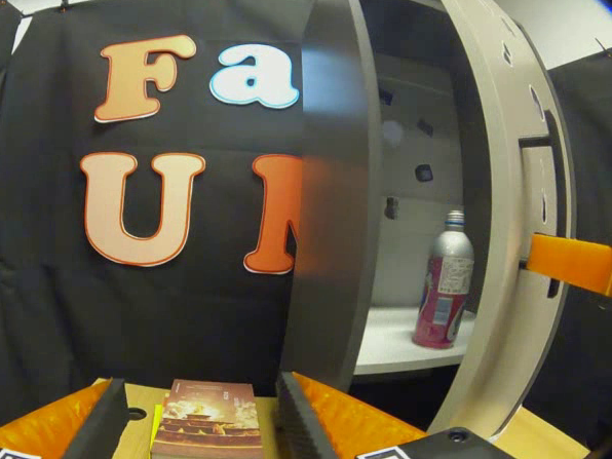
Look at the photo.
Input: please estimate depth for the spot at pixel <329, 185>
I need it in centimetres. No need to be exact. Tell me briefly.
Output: Roughly 48 centimetres.
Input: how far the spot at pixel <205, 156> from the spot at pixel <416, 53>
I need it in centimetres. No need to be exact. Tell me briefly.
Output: 60 centimetres or so.
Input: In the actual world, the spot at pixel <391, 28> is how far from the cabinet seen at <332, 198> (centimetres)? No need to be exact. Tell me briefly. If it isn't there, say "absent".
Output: Just about 43 centimetres.
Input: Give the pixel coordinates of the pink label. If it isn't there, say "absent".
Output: <445, 280>
